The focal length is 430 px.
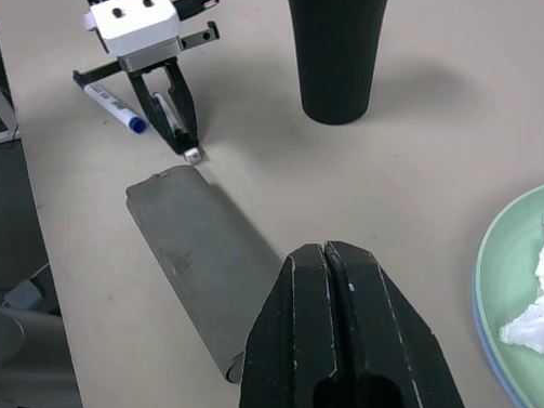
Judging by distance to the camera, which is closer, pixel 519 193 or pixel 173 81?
pixel 519 193

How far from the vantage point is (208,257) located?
268 mm

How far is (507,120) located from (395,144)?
0.327 ft

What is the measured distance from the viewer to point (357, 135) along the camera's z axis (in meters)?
0.36

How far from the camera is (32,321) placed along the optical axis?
1.385ft

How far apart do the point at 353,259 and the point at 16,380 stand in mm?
422

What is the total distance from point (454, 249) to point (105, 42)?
0.25m

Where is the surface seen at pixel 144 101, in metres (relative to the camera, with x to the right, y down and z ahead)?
(-0.104, -0.083, 0.349)

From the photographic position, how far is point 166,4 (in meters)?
0.27

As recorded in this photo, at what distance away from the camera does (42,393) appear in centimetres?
41.3

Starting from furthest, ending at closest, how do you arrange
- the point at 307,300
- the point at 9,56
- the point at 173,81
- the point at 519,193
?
the point at 9,56 > the point at 173,81 > the point at 519,193 > the point at 307,300

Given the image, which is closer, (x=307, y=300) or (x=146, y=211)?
(x=307, y=300)

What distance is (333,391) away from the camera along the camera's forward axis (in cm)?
6.1

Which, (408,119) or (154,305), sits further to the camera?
(408,119)

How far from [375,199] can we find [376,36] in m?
0.12

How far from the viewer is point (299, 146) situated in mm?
358

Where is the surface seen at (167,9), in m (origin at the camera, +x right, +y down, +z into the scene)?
(-0.065, -0.120, 0.265)

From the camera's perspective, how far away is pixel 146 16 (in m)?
0.26

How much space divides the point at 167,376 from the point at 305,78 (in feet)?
0.80

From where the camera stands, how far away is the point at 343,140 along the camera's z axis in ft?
1.18

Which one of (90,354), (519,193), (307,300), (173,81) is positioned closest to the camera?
(307,300)

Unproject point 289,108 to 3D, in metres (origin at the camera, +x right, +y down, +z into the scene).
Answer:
(0.016, -0.087, 0.393)

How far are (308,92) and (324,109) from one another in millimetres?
20
